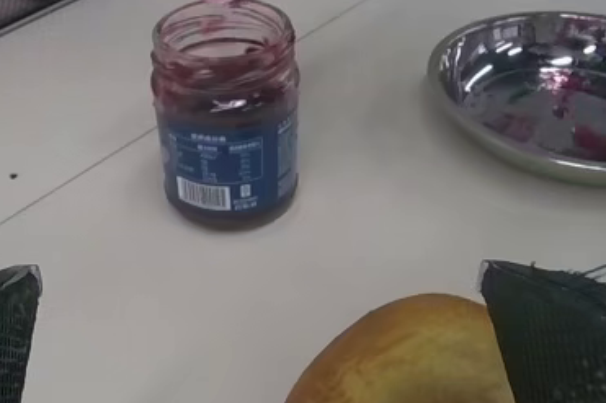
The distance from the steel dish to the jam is 0.197 m.
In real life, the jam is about 0.086 m long.
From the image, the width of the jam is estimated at 0.054 m.
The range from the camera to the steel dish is 0.312 m.
